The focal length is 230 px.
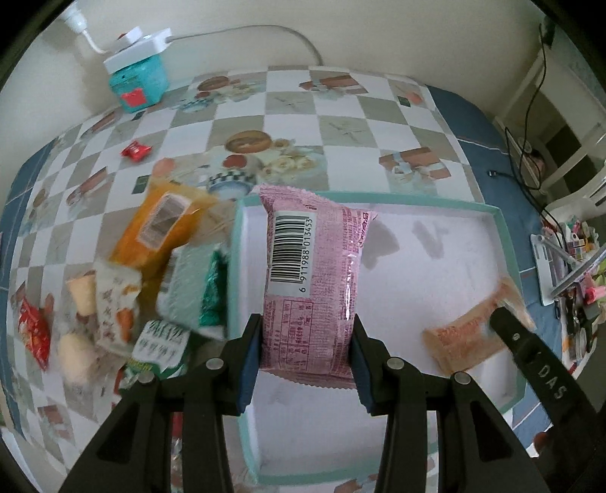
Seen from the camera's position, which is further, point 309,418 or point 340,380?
point 309,418

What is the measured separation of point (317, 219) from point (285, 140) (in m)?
0.180

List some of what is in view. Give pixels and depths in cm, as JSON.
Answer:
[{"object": "white tray", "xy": [436, 266], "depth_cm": 20.2}, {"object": "pink snack packet", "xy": [314, 273], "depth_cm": 9.6}]

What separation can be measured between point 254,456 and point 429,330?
186mm

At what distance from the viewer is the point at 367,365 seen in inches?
3.01

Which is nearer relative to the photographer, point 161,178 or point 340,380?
point 340,380

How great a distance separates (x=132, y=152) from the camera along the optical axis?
0.207m

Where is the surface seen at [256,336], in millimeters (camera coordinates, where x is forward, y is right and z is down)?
(96, -20, 33)

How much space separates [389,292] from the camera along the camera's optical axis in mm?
191

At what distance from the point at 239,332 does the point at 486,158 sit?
0.431m

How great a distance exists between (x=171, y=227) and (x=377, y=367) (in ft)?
0.566

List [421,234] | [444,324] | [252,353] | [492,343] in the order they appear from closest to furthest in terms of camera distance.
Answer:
[252,353] → [492,343] → [444,324] → [421,234]

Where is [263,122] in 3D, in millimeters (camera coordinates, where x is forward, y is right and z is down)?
(245, -47, -168)

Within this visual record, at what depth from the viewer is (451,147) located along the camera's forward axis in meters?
0.259

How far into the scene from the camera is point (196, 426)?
0.046m

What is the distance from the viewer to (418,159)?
0.243 meters

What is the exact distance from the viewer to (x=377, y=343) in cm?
8.7

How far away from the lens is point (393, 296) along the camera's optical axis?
7.49 inches
